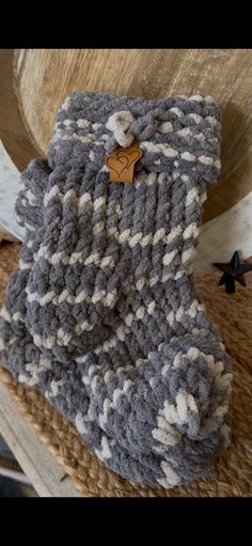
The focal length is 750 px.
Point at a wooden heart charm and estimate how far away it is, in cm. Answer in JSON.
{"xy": [123, 162], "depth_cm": 71.2}
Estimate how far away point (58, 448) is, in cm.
79.5
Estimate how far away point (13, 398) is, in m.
0.854
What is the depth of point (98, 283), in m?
0.720
